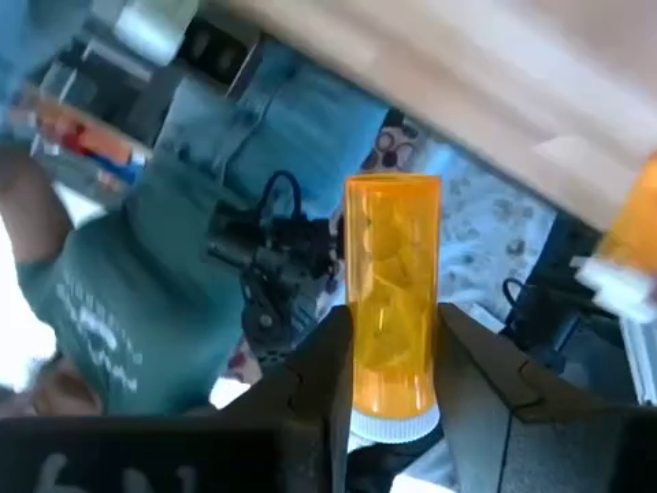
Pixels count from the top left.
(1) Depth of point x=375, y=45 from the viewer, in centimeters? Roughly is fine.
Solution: approximately 25 centimeters
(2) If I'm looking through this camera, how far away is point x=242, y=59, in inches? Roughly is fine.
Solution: approximately 11 inches
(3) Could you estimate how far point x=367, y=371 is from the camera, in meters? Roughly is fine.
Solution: approximately 0.09 meters
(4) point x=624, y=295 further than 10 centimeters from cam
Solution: yes
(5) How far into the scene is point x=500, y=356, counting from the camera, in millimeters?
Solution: approximately 75 millimeters
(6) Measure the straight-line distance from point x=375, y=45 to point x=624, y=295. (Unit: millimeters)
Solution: approximately 180 millimeters
